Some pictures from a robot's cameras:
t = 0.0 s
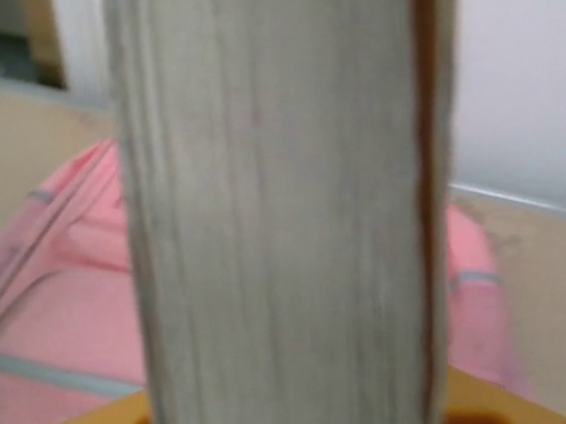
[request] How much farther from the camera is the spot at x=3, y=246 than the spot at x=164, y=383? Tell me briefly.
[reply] The spot at x=3, y=246 is 40.3 centimeters farther back.
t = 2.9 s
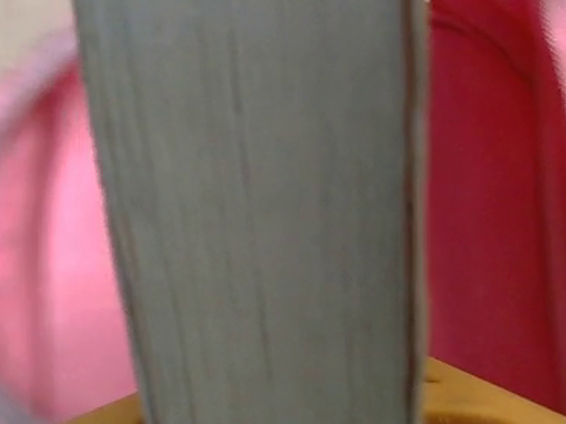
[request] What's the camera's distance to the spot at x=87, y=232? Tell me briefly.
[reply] The depth is 24.9 centimeters.
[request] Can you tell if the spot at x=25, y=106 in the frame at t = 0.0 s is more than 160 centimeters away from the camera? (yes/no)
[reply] no
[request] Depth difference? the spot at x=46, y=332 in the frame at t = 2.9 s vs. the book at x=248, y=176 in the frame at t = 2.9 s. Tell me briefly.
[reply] By about 19.5 centimeters.
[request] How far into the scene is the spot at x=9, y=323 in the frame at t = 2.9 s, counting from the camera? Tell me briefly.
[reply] Roughly 23.9 centimeters from the viewpoint.
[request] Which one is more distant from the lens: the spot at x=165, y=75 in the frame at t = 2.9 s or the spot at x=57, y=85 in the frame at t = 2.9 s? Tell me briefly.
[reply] The spot at x=57, y=85 in the frame at t = 2.9 s is the farther one.
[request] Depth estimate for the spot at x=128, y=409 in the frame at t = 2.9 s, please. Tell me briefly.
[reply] That's 7.4 centimeters.
